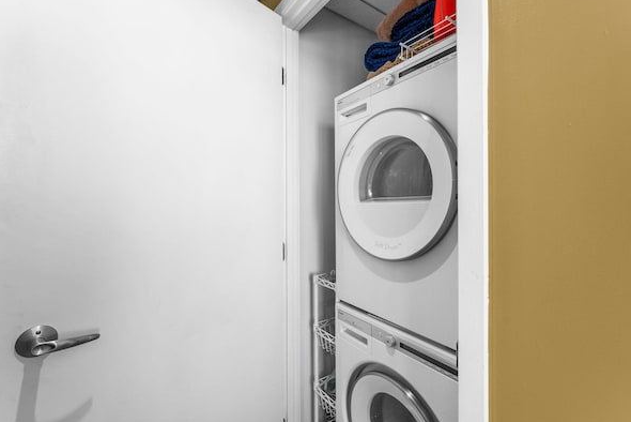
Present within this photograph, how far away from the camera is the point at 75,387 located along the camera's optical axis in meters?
0.75

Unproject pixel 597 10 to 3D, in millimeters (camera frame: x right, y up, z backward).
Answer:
(393, 279, -379)

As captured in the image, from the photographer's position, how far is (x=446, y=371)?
0.76 metres

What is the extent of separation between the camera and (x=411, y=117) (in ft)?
2.75

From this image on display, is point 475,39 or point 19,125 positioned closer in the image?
point 475,39

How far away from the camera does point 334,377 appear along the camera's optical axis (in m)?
1.46

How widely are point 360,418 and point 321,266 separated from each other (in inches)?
27.0

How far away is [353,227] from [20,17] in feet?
3.45

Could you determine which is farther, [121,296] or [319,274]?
[319,274]

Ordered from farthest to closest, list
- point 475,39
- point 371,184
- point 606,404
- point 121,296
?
point 371,184, point 121,296, point 475,39, point 606,404

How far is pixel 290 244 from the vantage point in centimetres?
132

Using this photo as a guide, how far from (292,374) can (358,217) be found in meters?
0.85

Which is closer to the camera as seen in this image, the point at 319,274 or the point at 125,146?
the point at 125,146

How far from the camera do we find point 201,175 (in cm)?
99

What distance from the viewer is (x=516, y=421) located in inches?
17.7

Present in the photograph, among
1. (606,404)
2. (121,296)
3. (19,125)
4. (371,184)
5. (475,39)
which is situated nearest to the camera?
(606,404)

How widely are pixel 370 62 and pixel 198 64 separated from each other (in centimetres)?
71

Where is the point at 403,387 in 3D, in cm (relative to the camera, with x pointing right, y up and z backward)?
(28, -56, -86)

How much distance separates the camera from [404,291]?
87cm

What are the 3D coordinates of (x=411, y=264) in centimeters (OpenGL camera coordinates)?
(30, -17, -85)

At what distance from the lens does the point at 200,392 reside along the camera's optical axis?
3.23 ft

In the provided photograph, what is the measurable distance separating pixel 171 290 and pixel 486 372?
0.90 meters

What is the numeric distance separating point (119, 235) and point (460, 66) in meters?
0.97
